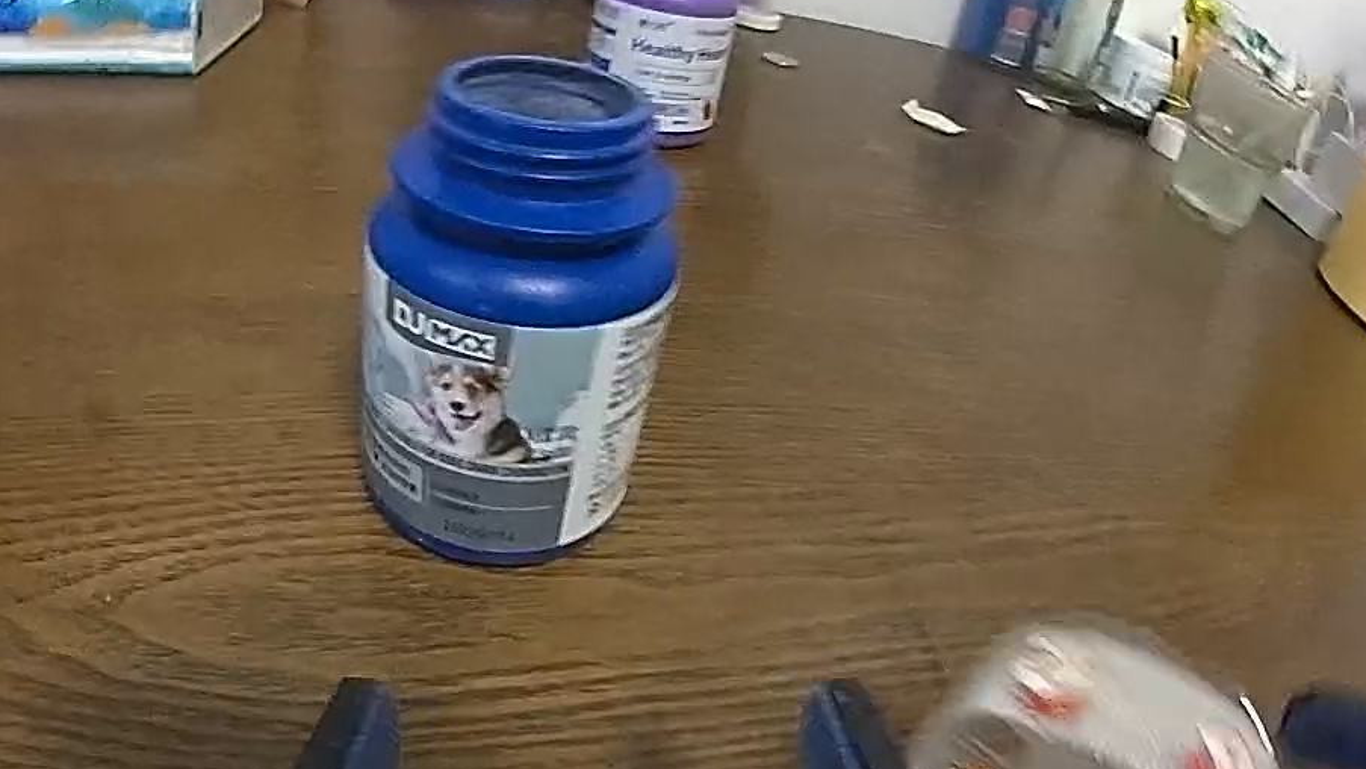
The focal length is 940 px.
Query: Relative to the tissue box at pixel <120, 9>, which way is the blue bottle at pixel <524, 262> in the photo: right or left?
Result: right
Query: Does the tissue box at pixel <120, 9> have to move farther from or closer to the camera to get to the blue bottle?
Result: closer
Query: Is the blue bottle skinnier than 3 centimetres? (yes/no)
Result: no
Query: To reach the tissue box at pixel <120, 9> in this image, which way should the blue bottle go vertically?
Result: up
